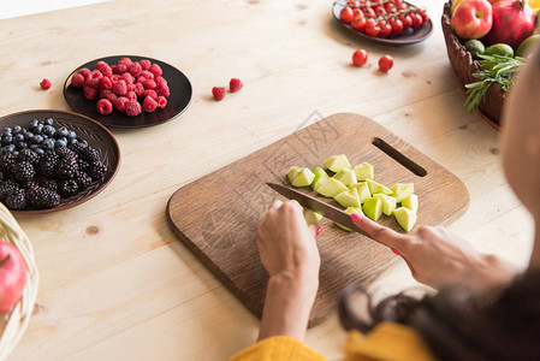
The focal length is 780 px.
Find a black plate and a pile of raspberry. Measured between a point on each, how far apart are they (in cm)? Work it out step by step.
Black plate: pixel (142, 118), depth ≈ 119.0 cm
Pile of raspberry: pixel (124, 87), depth ≈ 119.5 cm
Gap in the image plane ≈ 5.6 cm
Depth gap = 119.5 - 119.0 = 0.5 cm
Distance = √(gap in the image plane² + depth gap²) = √(5.6² + 0.5²) = 5.6 cm
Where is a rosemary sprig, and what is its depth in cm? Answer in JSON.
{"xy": [492, 76], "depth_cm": 126.0}
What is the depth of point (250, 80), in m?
1.327
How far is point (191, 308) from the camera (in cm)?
97.9
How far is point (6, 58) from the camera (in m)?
1.269
